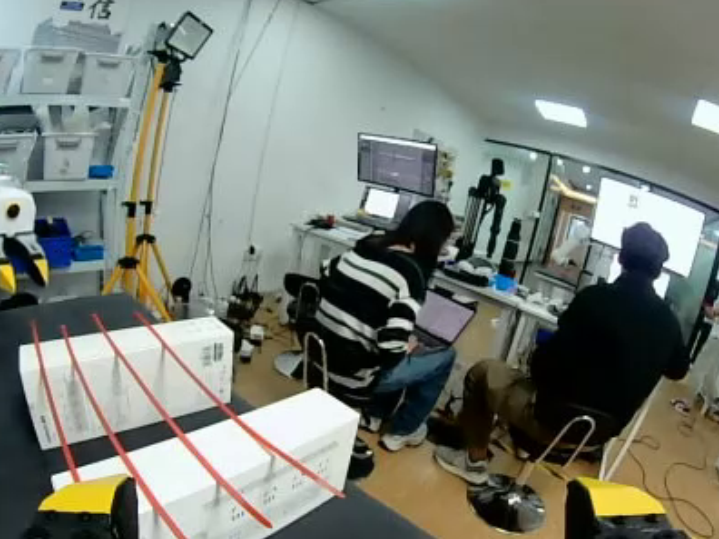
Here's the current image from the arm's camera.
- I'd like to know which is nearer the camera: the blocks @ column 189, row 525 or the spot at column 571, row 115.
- the blocks @ column 189, row 525
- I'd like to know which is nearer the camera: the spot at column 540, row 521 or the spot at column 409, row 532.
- the spot at column 409, row 532
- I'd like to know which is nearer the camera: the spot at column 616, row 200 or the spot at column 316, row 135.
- the spot at column 616, row 200
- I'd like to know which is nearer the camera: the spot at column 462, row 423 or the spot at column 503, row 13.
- the spot at column 462, row 423
